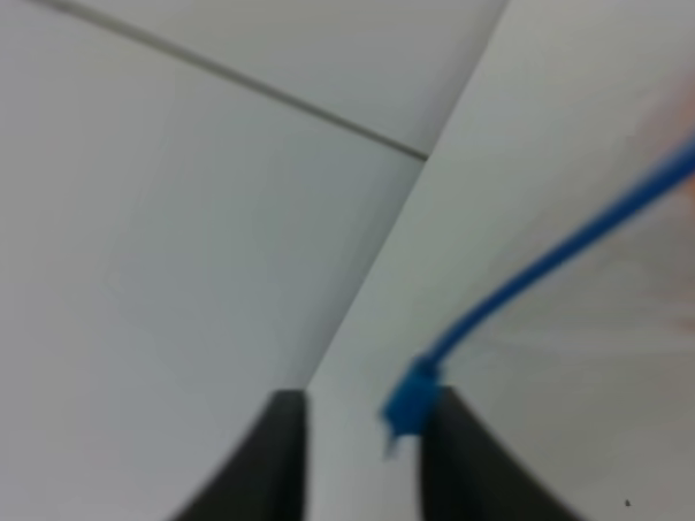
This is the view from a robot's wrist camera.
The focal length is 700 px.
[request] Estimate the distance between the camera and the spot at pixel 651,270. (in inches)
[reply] I'd estimate 10.7 in.
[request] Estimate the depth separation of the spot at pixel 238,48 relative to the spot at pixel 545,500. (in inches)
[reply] Approximately 7.1 in.
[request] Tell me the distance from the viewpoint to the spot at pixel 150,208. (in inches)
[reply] Maybe 12.0 in.
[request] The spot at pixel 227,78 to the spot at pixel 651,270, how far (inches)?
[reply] approx 7.1 in
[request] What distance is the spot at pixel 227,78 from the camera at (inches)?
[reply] Around 10.7 in.
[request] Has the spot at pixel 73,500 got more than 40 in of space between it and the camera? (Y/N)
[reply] N
